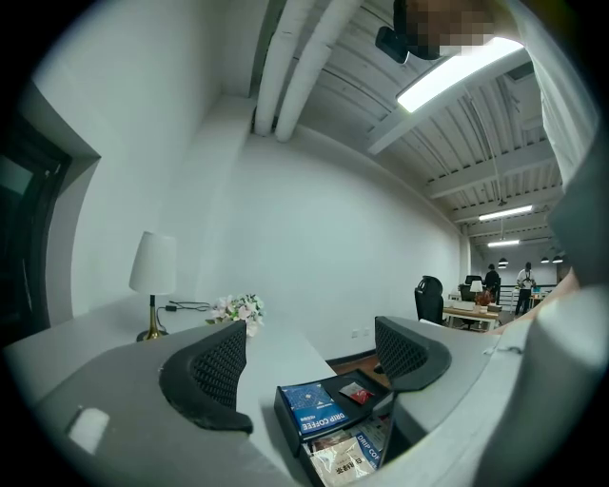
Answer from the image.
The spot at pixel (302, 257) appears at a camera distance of 4.1 feet.
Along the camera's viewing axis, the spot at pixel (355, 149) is 4.7 feet out.
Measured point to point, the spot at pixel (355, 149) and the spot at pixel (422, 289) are 5.3 feet apart.
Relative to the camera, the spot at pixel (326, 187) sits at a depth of 4.5 feet.
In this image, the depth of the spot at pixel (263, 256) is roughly 3.7 feet.
